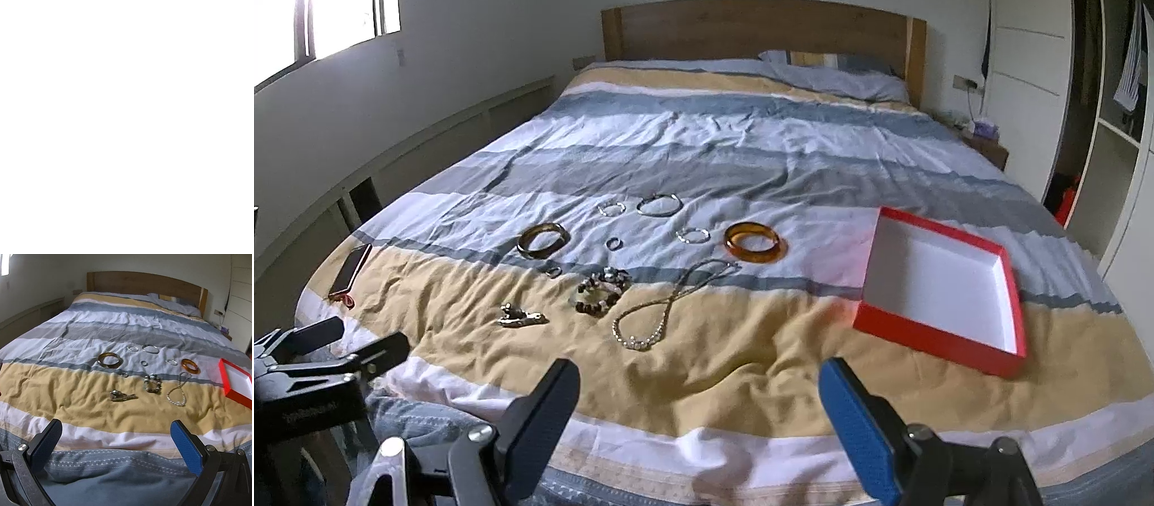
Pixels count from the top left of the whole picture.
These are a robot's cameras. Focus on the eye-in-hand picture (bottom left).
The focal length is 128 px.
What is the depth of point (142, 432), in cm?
23.1
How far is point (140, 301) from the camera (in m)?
1.261
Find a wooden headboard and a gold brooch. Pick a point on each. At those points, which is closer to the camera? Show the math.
Wooden headboard: at (142, 282), depth ≈ 136.9 cm
Gold brooch: at (123, 397), depth ≈ 30.0 cm
Compare the depths: 30.0 < 136.9
Closer: gold brooch
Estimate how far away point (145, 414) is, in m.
0.257
